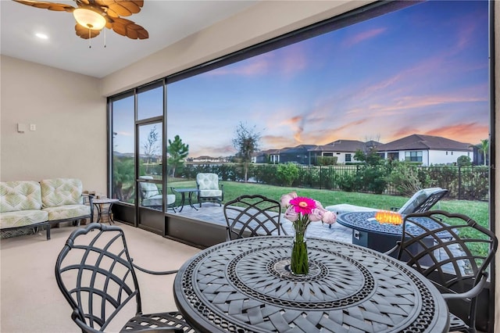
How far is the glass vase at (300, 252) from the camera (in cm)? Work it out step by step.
Endpoints: (299, 231), (299, 275)
True size ≈ 21.3 cm
Size in the image = 275 - 231 = 44 px
Focal length ≈ 250 px
Depth = focal length * true size / size in the image = 250 * 21.3 / 44 = 121.0 cm
